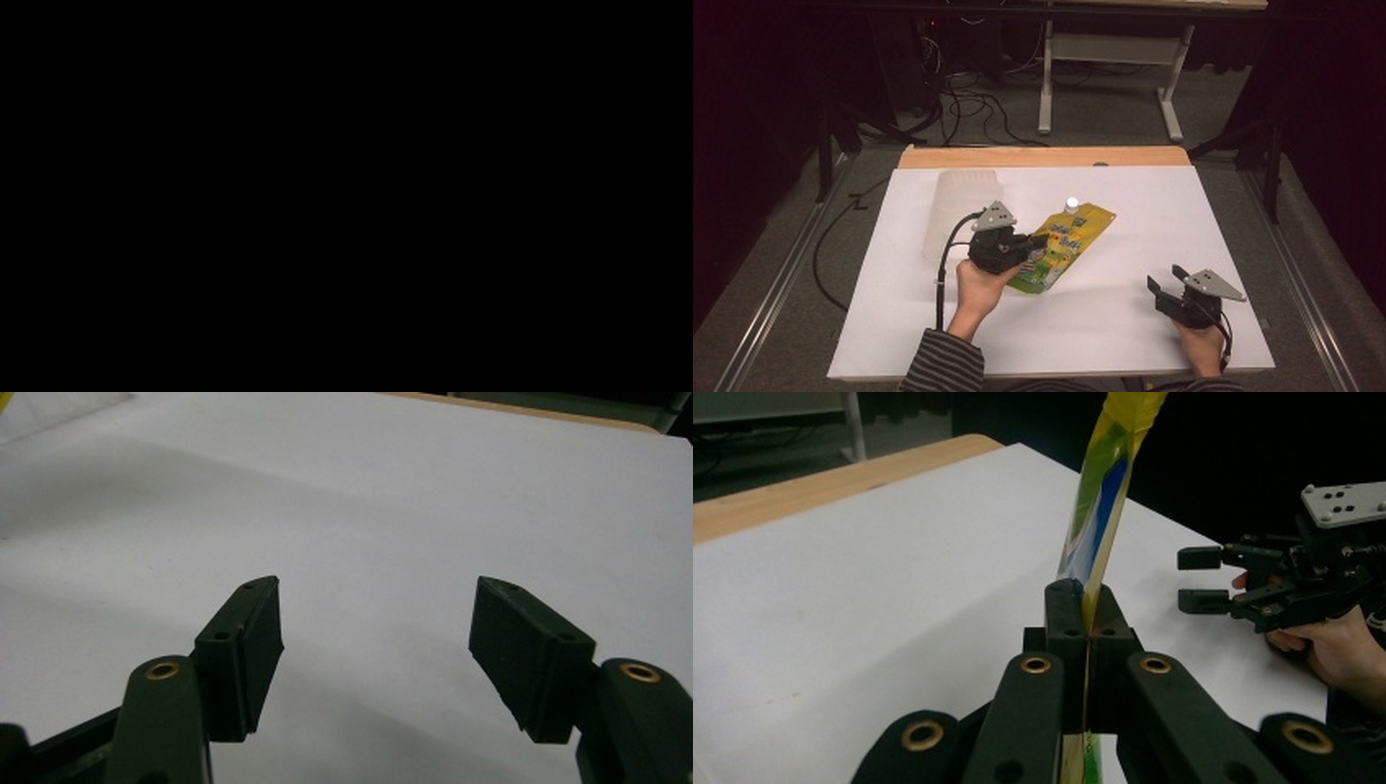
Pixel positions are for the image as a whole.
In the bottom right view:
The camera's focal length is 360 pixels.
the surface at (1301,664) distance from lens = 38.9 cm
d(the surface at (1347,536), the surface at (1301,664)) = 16.6 cm
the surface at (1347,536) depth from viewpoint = 28.8 cm
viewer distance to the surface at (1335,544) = 28.8 cm
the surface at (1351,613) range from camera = 31.8 cm
